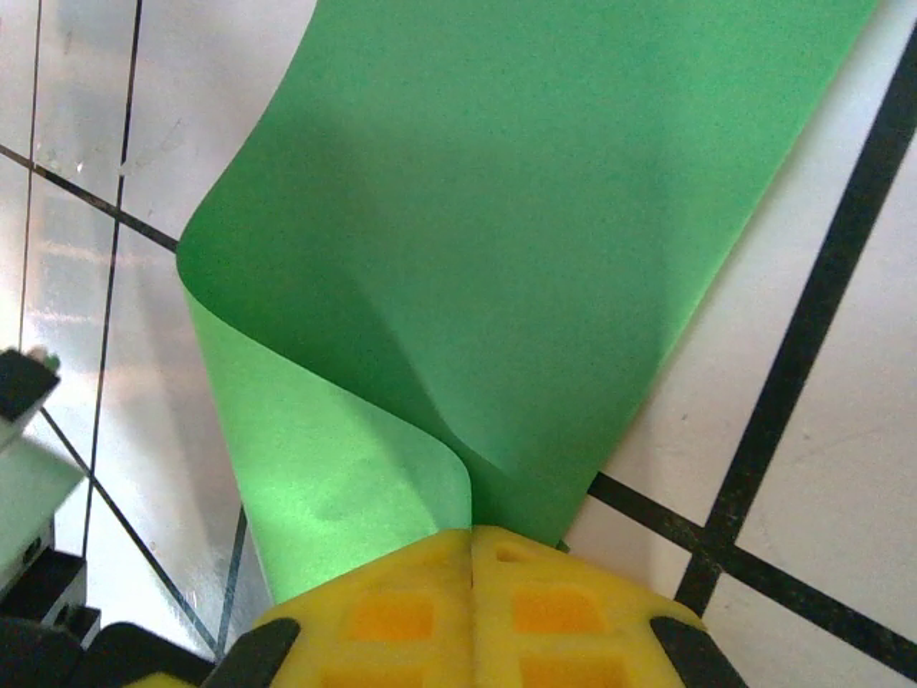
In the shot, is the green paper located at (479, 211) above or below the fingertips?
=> above
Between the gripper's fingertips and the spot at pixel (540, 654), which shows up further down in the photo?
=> the spot at pixel (540, 654)
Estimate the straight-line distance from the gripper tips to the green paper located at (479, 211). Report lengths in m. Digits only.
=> 0.057
